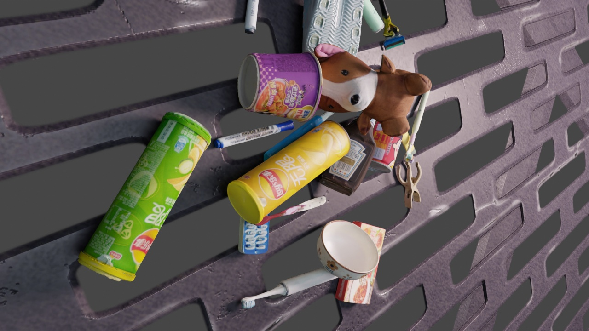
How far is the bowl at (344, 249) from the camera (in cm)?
75.6
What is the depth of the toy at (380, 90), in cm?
69.3
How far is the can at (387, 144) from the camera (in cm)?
81.4
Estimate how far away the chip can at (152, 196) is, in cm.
54.5
